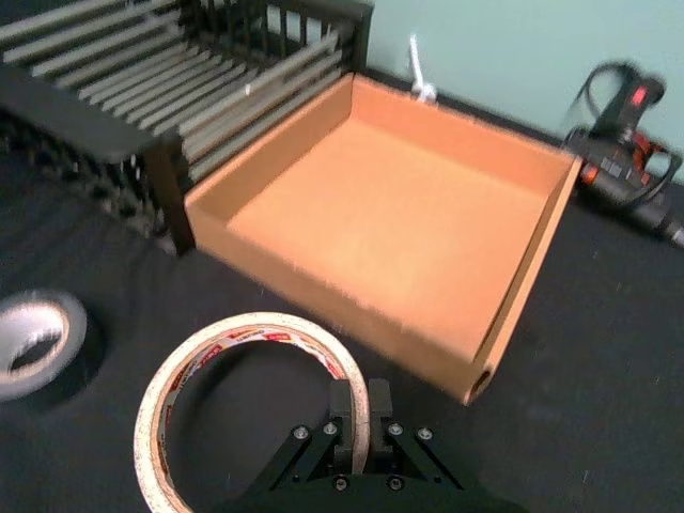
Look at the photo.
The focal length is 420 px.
nearer of point (186,482) and the silver tape seen at (37,342):
point (186,482)
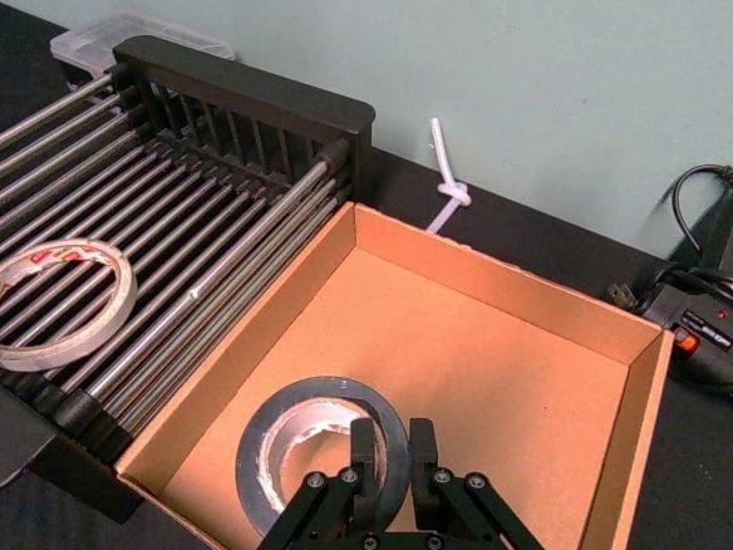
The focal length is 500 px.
nearer of point (215,25) and point (700,84):
point (700,84)
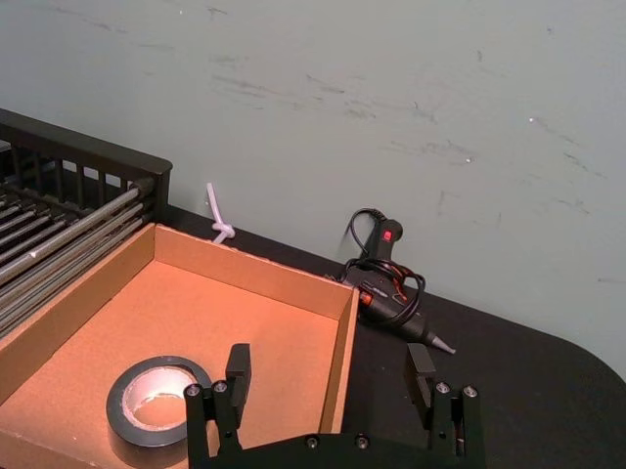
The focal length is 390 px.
nearer of the silver tape seen at (157,399) and point (167,137):
the silver tape seen at (157,399)
